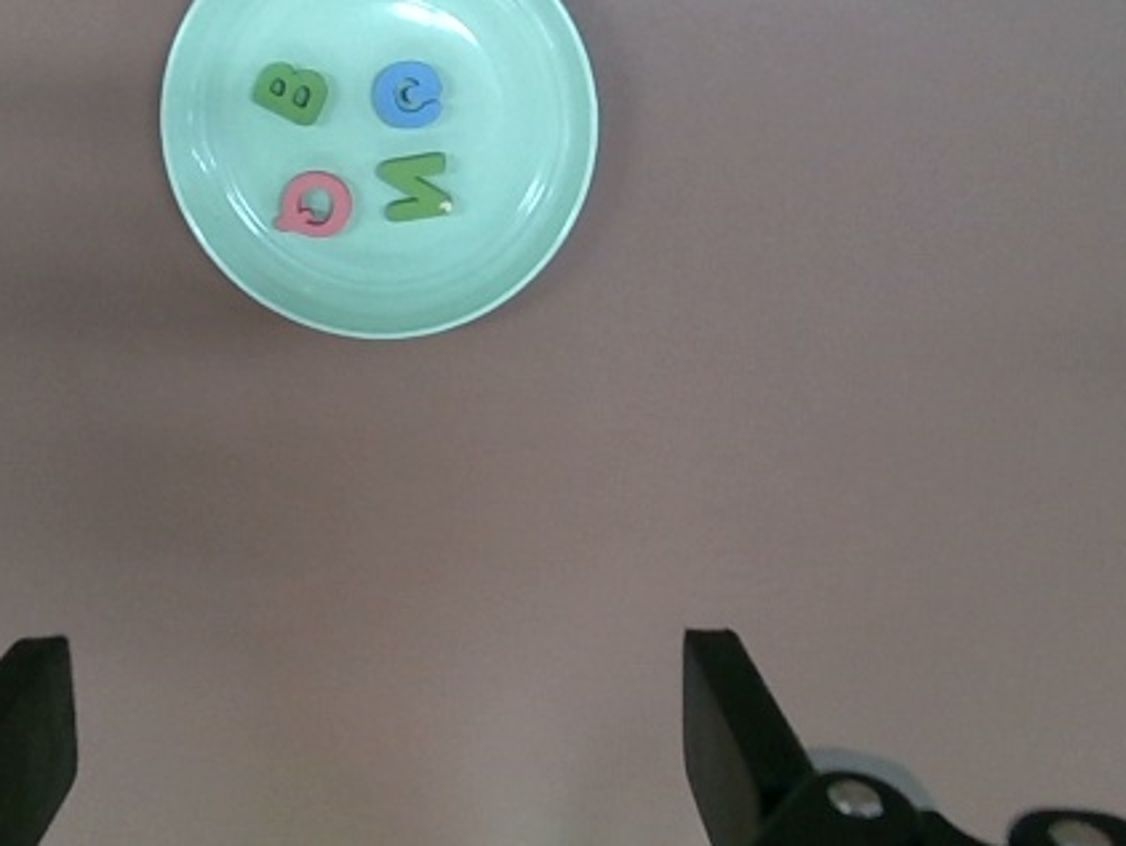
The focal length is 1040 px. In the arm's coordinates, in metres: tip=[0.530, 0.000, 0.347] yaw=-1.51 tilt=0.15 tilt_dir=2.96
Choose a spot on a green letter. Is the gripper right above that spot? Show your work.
Green letter: pixel (425, 201)
Going straight down, the gripper lands at: (442, 211)
Offset right in the picture ≈ -0.008 m
Offset up in the picture ≈ 0.005 m
Picture right, in the arm's axes = (cos(yaw), sin(yaw)) = (cos(-1.51), sin(-1.51)) = (0.061, -0.998)
Picture up, in the arm's axes = (-sin(yaw), cos(yaw)) = (0.998, 0.061)
Move = offset right × picture right + offset up × picture up = -0.008 × (0.061, -0.998) + 0.005 × (0.998, 0.061) = (0.005, 0.008) m
Goal = tip + move = (0.530, 0.000) + (0.005, 0.008) = (0.535, 0.008) m
Length of the move = √(0.005² + 0.008²) = 0.009 m
Lined up (within 0.02 m)? 0.009 < 0.02, so yes
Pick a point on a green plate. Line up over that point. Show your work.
Green plate: pixel (382, 121)
Going straight down, the gripper lands at: (442, 211)
Offset right in the picture ≈ -0.027 m
Offset up in the picture ≈ 0.044 m
Picture right, in the arm's axes = (cos(yaw), sin(yaw)) = (cos(-1.51), sin(-1.51)) = (0.061, -0.998)
Picture up, in the arm's axes = (-sin(yaw), cos(yaw)) = (0.998, 0.061)
Move = offset right × picture right + offset up × picture up = -0.027 × (0.061, -0.998) + 0.044 × (0.998, 0.061) = (0.042, 0.030) m
Goal = tip + move = (0.530, 0.000) + (0.042, 0.030) = (0.572, 0.030) m
Length of the move = √(0.042² + 0.030²) = 0.052 m
Already lined up (within 0.02 m)? 0.052 ≥ 0.02, so no
